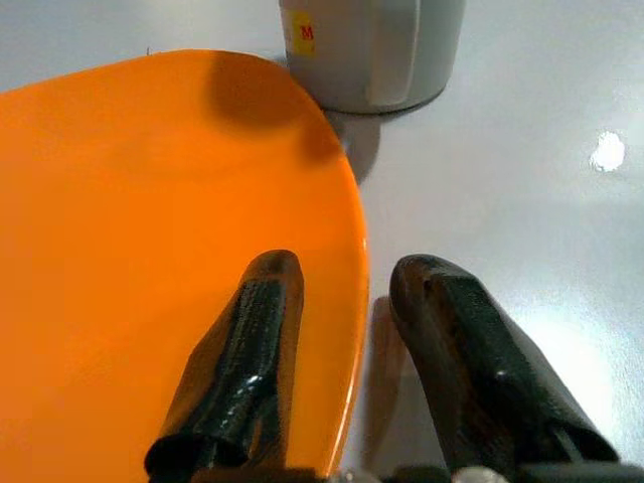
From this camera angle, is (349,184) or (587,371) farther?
(349,184)

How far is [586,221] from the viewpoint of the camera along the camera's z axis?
12.4cm

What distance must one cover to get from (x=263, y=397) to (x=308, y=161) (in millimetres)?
92

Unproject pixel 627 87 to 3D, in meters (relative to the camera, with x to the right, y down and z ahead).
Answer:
(0.124, -0.061, 0.166)

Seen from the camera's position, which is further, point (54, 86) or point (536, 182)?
point (54, 86)

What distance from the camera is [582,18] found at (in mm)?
204

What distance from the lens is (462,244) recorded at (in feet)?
0.407

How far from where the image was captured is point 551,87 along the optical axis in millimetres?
170

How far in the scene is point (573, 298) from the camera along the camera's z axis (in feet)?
0.356

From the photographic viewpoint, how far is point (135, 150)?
0.170 metres

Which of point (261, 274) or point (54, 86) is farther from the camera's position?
point (54, 86)

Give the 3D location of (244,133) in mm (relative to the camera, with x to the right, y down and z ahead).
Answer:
(-30, -41, 160)

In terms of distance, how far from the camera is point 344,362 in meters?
0.089

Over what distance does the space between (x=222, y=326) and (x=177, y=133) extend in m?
0.124

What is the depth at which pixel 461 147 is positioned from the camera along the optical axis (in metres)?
0.150

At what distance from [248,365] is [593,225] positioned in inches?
4.47

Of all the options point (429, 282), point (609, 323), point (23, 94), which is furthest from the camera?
point (23, 94)

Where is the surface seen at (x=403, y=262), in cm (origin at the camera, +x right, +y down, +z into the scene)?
(1.9, 0.6, 9.7)

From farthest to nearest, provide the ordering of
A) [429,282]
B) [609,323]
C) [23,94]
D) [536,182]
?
[23,94] > [536,182] > [609,323] > [429,282]

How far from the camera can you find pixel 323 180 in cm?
13.1

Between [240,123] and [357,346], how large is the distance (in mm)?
108

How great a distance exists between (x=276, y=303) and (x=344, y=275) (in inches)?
1.29

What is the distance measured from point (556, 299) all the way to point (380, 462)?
0.063m
